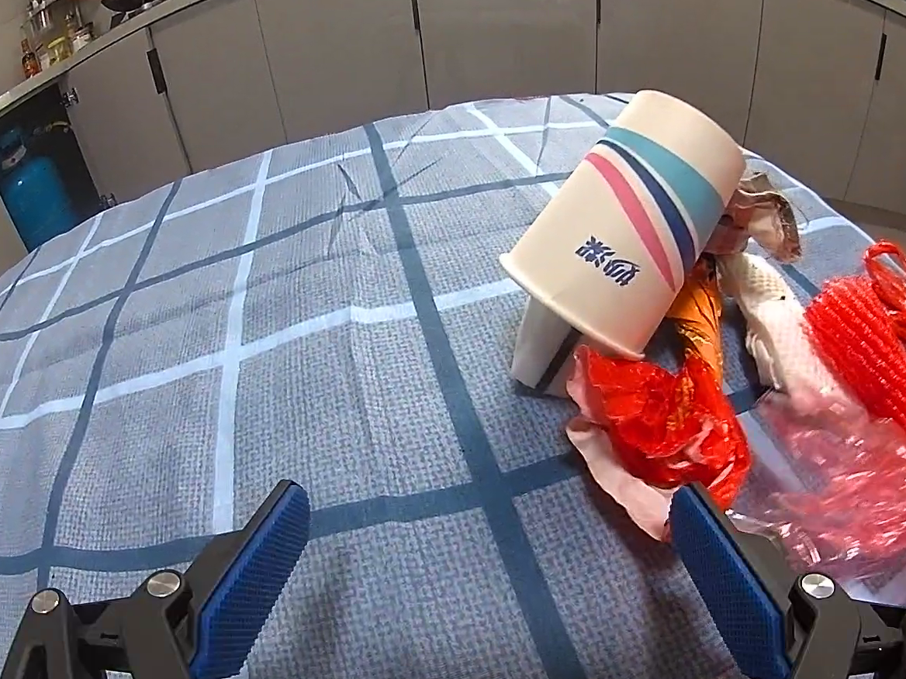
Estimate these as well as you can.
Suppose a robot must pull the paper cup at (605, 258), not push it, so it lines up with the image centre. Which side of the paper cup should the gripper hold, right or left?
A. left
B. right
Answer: A
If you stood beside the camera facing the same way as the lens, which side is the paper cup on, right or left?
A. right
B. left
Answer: A
